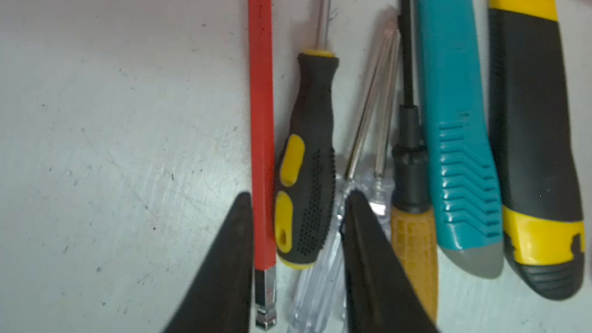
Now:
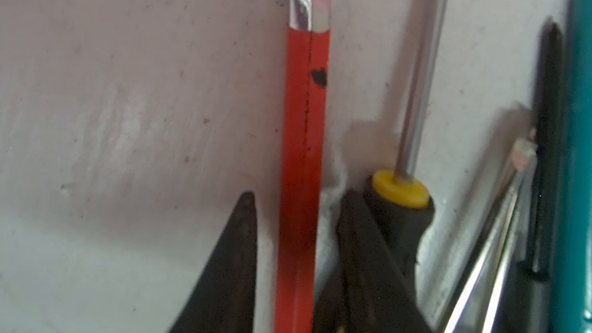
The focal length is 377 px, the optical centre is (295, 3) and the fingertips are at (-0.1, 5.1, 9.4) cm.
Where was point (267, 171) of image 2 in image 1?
[241, 55]
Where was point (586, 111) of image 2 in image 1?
[427, 4]
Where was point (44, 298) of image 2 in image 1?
[109, 143]
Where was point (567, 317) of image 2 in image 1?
[430, 129]
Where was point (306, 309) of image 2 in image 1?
[268, 129]
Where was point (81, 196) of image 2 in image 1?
[131, 75]
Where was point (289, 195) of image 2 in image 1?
[254, 61]
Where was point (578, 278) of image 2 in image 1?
[434, 104]
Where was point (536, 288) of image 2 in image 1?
[409, 113]
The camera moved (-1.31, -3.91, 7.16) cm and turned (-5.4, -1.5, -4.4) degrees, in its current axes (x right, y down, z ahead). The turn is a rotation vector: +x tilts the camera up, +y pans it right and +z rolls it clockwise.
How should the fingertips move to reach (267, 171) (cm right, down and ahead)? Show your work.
In image 1: (241, 55)
Lens distortion: small
With the camera's turn undone = (241, 55) rotated by (5.4, 1.5, 4.4) degrees = (249, 15)
Parallax in y = 15 − 171 = -156 px
Pixels from centre = 15 − 3 = 12 px
Depth = (focal length × move down − pixels from centre × move ahead) / parallax = (377 × (-3.91) − 12 × 7.16) / (-156) = (-1474.07 − 85.92) / (-156) = -1559.99 / (-156) = 10.0 cm
Right of the camera ≈ -0.7 cm
Down from the camera ≈ 4.2 cm
Offset = (right, down, depth) − fingertips = (-0.7, 4.2, 10.0) − (-0.1, 5.1, 9.4) = (-0.6, -0.9, 0.6) cm
Between the fingers? maybe
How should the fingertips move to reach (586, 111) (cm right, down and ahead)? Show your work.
In image 1: (427, 4)
Lens distortion: small
With the camera's turn undone = (427, 4) rotated by (5.4, 1.5, 4.4) degrees = (439, -21)
Parallax in x = 439 − 586 = -147 px
Pixels from centre = 439 − 295 = 144 px
Depth = (focal length × move right − pixels from centre × move ahead) / parallax = (377 × (-1.31) − 144 × 7.16) / (-147) = (-493.87 − 1031.04) / (-147) = -1524.91 / (-147) = 10.4 cm
Right of the camera ≈ 8.1 cm
Down from the camera ≈ 2.8 cm
Offset = (right, down, depth) − fingertips = (8.1, 2.8, 10.4) − (-0.1, 5.1, 9.4) = (8.2, -2.3, 1.0) cm
Between the fingers? no
